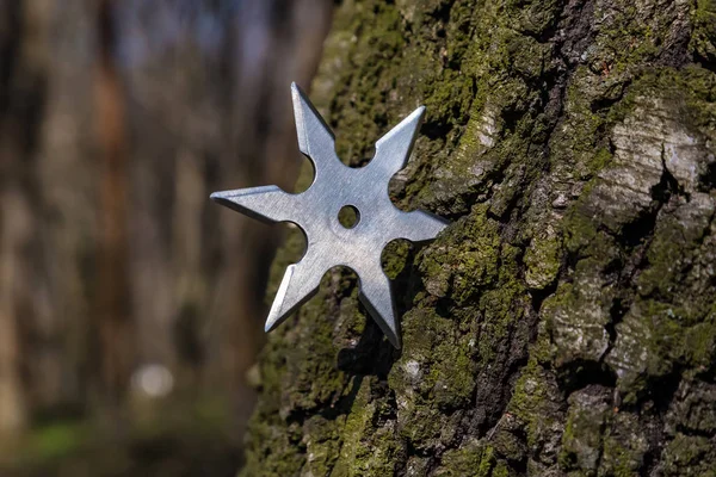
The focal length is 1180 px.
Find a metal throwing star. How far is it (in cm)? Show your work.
Location: (326, 212)
Endpoints: (300, 88), (390, 341)
Span in pixels = sqrt((390 - 300)**2 + (341 - 88)**2) = 269 px
Physical span ~ 9.6 cm
Depth = focal length * physical span / span in pixels = 1180 * 9.6 / 269 = 42.1 cm
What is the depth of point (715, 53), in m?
0.413
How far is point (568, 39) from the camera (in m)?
0.435
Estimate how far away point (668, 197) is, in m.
0.413
